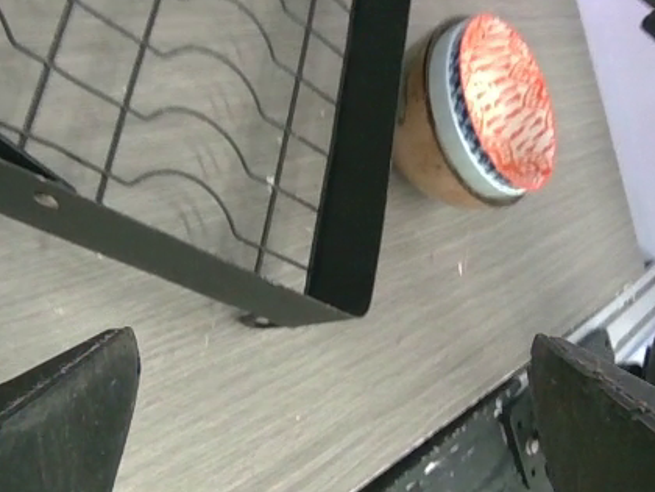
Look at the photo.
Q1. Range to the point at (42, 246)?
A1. Somewhere near 29.5 centimeters.

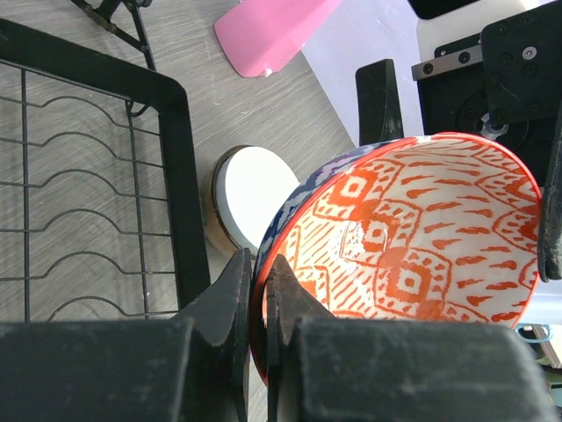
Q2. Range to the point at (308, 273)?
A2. Somewhere near 15.5 centimeters.

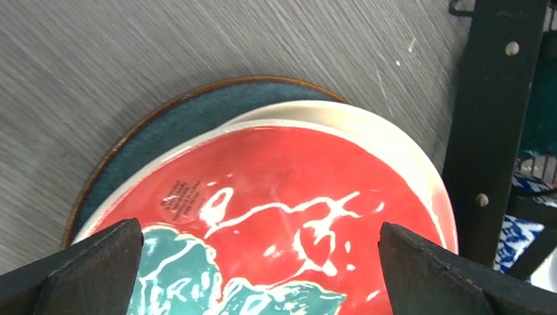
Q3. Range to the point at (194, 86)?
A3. Somewhere near 22.3 centimeters.

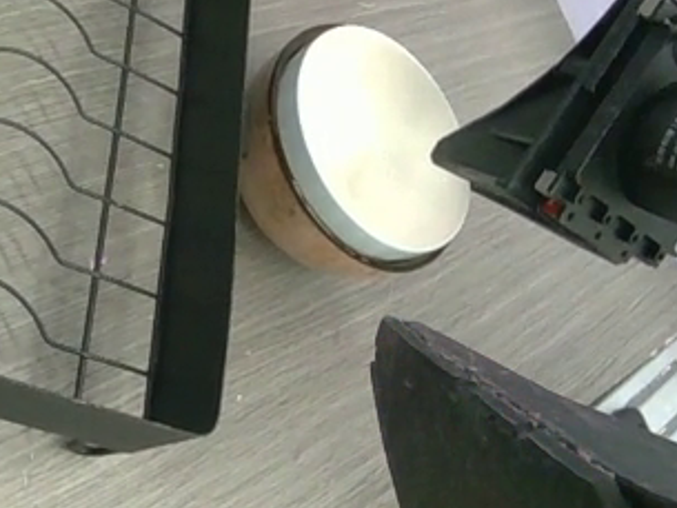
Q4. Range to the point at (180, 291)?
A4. Somewhere near 40.9 centimeters.

